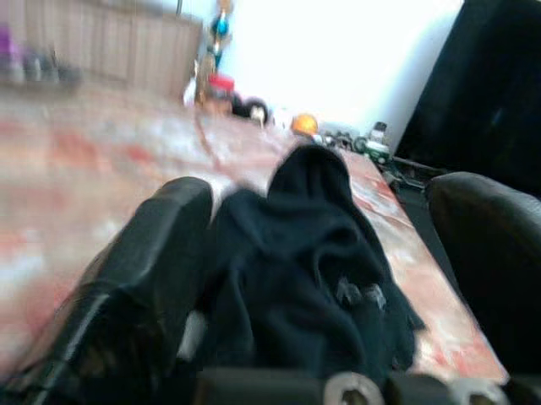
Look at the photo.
(1) i need the depth for the spot at x=29, y=280
Solution: Looking through the camera, the spot at x=29, y=280 is about 21.1 cm away.
(2) Any idea how far the spot at x=54, y=112 is from the spot at x=515, y=236?
Solution: The distance separating the spot at x=54, y=112 and the spot at x=515, y=236 is roughly 57.9 cm.
(3) What's nearer the camera in this picture, the spot at x=515, y=236 or the spot at x=225, y=281?
Solution: Weighing the spot at x=515, y=236 against the spot at x=225, y=281 for camera distance, the nearer is the spot at x=515, y=236.
(4) Estimate the distance from the camera to the spot at x=128, y=227.
Solution: The spot at x=128, y=227 sits 6.6 cm from the camera.
(5) Of the two, the spot at x=428, y=341 and the spot at x=54, y=112, which is closest to the camera?
Solution: In this photo, of the spot at x=428, y=341 and the spot at x=54, y=112, the one closer to the camera is the spot at x=428, y=341.
(6) 40 cm: is the spot at x=244, y=240 farther than that from the camera? Reply YES or NO.
Solution: NO.
